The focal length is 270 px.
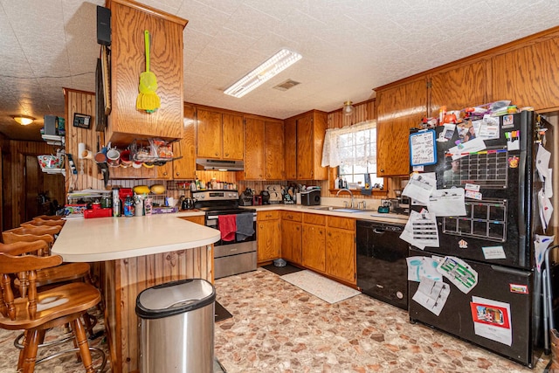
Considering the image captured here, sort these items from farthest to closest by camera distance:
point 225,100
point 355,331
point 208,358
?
point 225,100 > point 355,331 > point 208,358

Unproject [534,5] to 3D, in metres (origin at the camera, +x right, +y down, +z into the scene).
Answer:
(1.71, -1.22, 1.82)

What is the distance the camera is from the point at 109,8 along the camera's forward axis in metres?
1.78

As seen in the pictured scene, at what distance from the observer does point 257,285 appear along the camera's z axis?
11.4 ft

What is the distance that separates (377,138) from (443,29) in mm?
1434

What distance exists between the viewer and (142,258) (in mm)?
1730

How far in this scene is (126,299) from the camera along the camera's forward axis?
168cm

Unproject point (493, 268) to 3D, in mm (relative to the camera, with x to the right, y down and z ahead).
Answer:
(1600, 615, 2023)

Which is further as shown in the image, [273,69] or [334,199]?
[334,199]

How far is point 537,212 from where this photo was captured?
197cm

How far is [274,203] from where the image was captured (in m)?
4.93

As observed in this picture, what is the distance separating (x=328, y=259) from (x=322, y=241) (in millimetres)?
243

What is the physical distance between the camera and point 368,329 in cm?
242

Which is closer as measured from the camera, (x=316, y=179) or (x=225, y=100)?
(x=225, y=100)

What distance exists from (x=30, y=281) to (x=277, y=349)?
1.67m

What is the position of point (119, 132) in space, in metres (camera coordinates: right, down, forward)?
(-1.08, -0.37, 1.82)

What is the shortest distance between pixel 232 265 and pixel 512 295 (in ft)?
9.99

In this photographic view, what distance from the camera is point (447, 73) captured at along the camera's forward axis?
2.72 metres

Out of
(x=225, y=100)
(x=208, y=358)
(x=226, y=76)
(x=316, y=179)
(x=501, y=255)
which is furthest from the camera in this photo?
(x=316, y=179)

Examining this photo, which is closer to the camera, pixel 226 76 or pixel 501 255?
pixel 501 255

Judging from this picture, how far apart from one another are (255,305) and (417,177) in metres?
2.08

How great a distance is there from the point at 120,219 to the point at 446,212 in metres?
3.07

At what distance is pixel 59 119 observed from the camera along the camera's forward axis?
3.44 m
